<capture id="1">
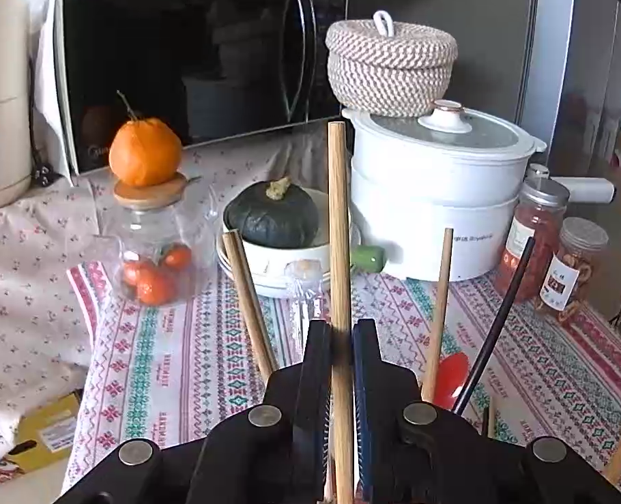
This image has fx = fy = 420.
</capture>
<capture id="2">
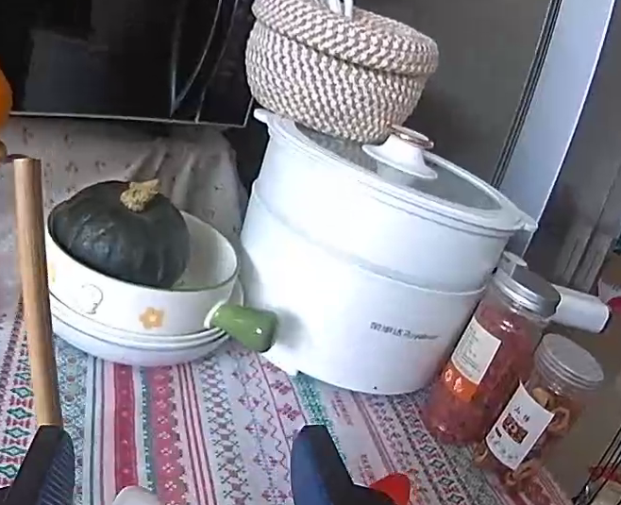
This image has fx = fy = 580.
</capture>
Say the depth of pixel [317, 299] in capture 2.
44.5 cm
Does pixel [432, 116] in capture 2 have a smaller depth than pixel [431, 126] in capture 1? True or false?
false
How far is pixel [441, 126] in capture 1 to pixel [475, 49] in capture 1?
30.9 cm
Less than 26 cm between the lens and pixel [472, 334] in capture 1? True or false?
false
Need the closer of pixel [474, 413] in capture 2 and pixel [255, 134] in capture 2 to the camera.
pixel [474, 413] in capture 2
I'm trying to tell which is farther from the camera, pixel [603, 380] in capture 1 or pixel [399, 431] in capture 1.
pixel [603, 380] in capture 1
